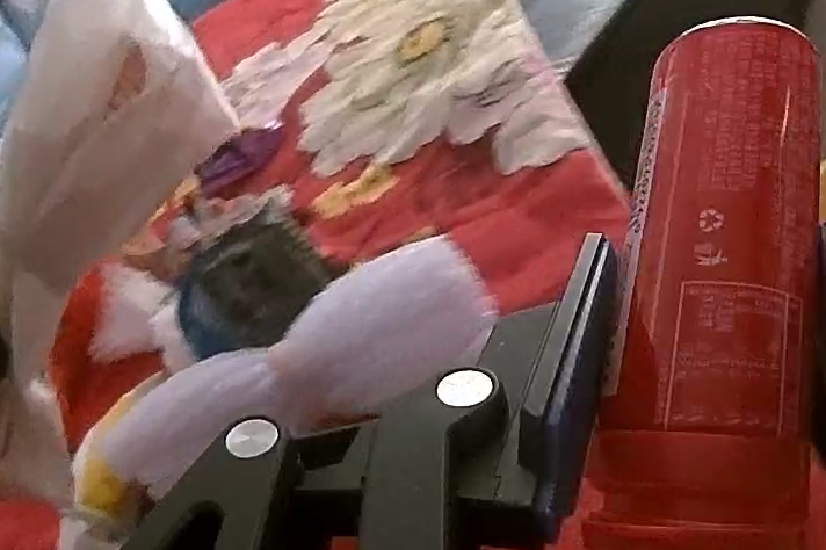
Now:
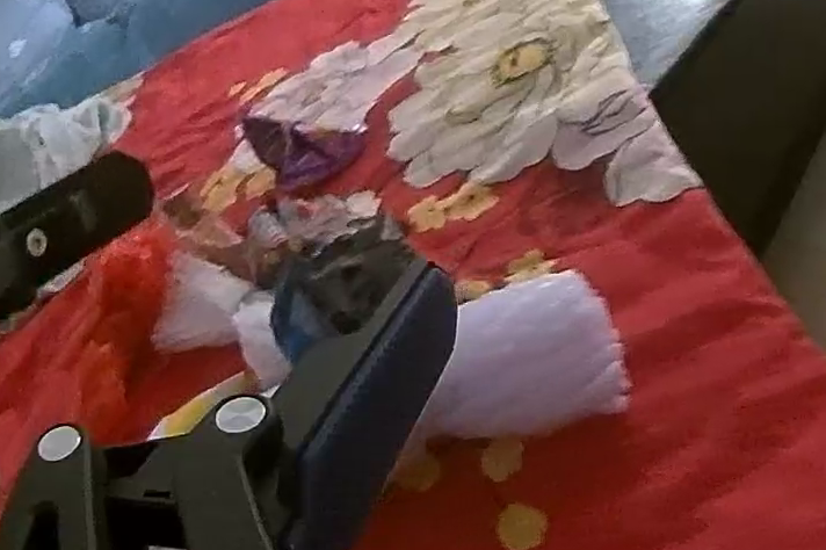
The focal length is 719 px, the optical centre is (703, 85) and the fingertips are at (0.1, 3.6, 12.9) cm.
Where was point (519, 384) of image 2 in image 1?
[391, 357]
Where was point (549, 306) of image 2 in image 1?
[411, 274]
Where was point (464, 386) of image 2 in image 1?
[339, 364]
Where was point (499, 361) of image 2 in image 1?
[367, 335]
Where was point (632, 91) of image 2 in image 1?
[523, 58]
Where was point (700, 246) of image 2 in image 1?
[583, 206]
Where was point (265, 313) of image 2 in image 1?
[173, 311]
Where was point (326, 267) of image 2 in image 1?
[219, 257]
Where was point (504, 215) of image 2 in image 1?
[402, 194]
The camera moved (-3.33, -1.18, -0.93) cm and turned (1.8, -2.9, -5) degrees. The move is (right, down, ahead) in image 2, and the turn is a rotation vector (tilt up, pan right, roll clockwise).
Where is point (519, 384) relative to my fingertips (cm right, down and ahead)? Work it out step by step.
Match in image 1: (391, 357)
Lens distortion: too large to triangulate
Depth by eye ≈ 19.6 cm
Right of the camera ≈ -5.5 cm
Down from the camera ≈ 8.9 cm
Offset = (right, down, depth) - fingertips = (-5.5, 8.9, 19.6) - (0.1, 3.6, 12.9) = (-5.6, 5.3, 6.7) cm
Between the fingers? no
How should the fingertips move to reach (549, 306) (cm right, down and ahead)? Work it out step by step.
Match in image 1: (411, 274)
Lens distortion: too large to triangulate
Depth by eye ≈ 19.9 cm
Right of the camera ≈ -4.5 cm
Down from the camera ≈ 6.4 cm
Offset = (right, down, depth) - fingertips = (-4.5, 6.4, 19.9) - (0.1, 3.6, 12.9) = (-4.6, 2.8, 7.0) cm
Between the fingers? no
